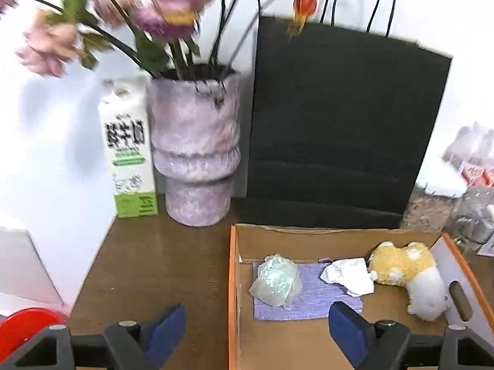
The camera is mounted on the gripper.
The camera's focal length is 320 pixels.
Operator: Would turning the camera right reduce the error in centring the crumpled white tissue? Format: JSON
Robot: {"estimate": "yes"}
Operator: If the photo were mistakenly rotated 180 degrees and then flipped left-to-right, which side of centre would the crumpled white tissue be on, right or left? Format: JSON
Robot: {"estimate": "right"}
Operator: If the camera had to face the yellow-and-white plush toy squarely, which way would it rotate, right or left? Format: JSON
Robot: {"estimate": "right"}
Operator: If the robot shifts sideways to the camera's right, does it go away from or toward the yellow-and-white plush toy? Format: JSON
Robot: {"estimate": "toward"}
